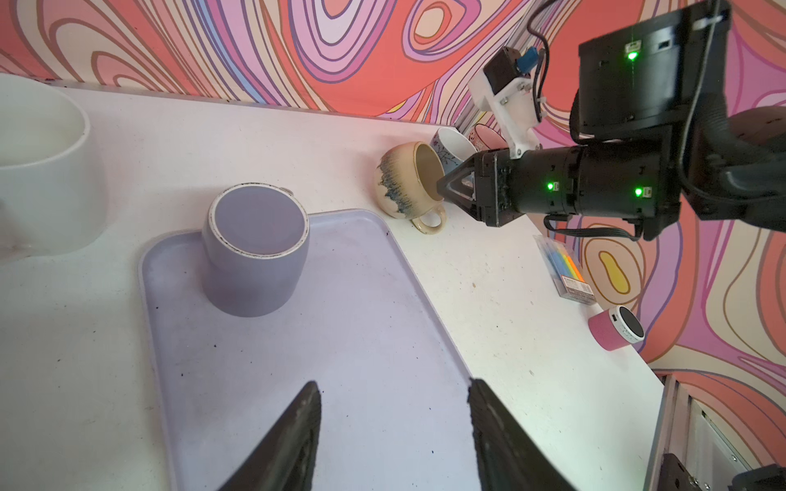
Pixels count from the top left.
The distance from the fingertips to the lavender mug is 6 inches.
